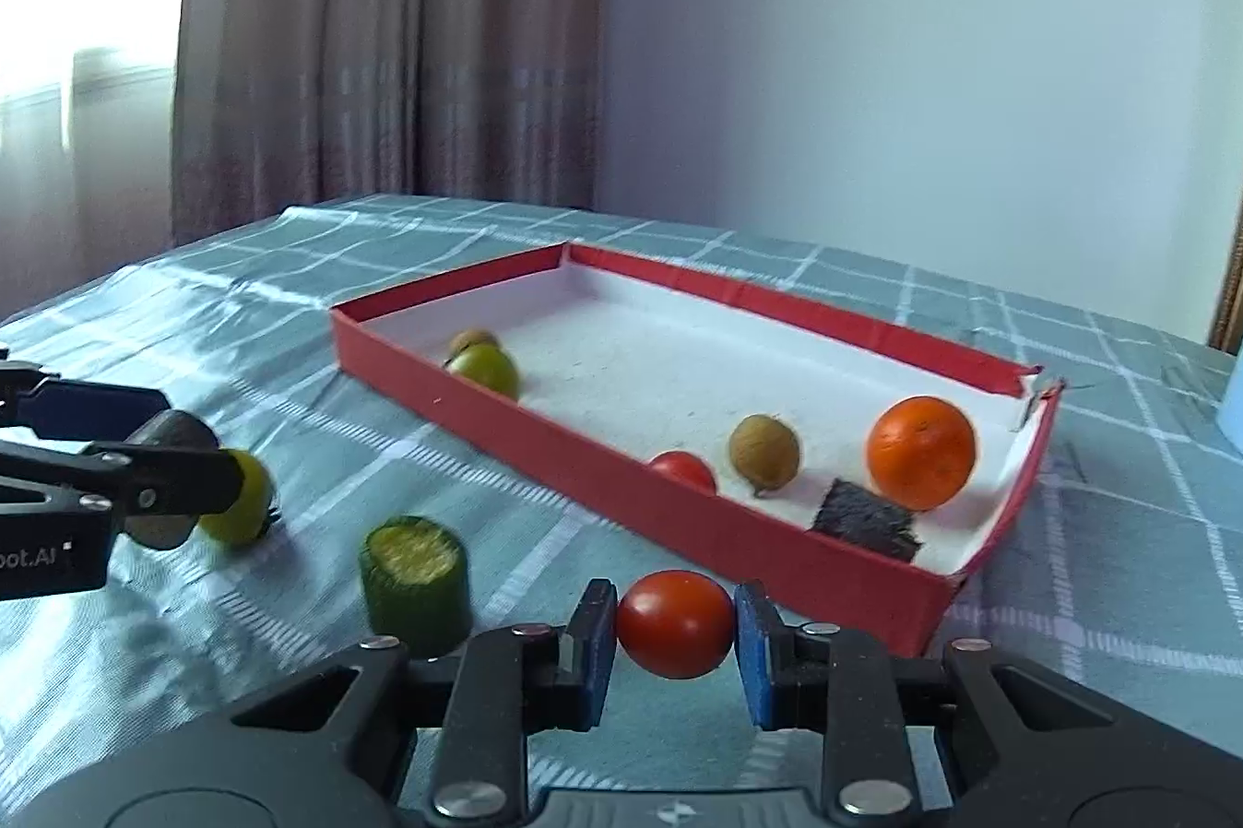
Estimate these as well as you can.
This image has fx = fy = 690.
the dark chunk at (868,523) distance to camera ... 0.20 metres
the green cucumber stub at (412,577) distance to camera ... 0.18 metres
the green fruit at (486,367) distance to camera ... 0.28 metres
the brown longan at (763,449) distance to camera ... 0.26 metres
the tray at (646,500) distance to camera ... 0.23 metres
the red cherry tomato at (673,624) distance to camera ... 0.13 metres
